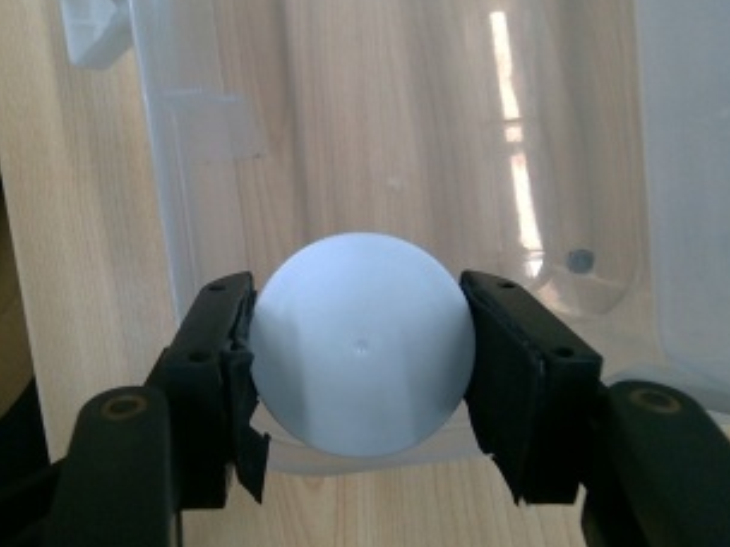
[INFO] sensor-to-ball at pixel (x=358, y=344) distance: 9 centimetres
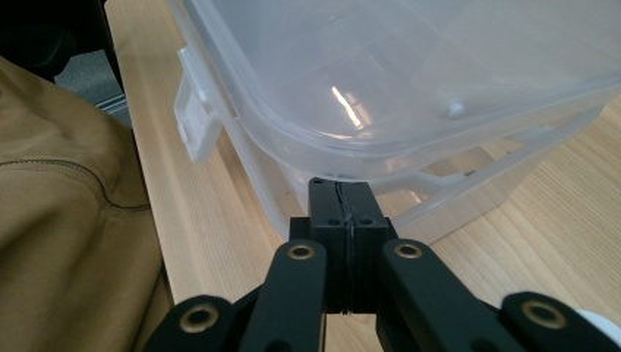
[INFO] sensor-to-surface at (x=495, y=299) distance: 21 centimetres
